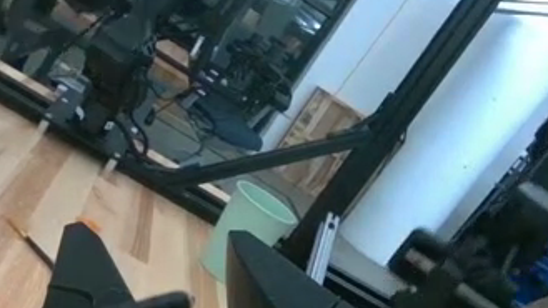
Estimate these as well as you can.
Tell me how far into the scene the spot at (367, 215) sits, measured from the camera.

about 433 centimetres

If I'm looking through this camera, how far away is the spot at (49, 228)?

about 50 centimetres

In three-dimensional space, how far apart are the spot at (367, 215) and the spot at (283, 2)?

about 174 centimetres

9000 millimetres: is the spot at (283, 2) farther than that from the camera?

nope

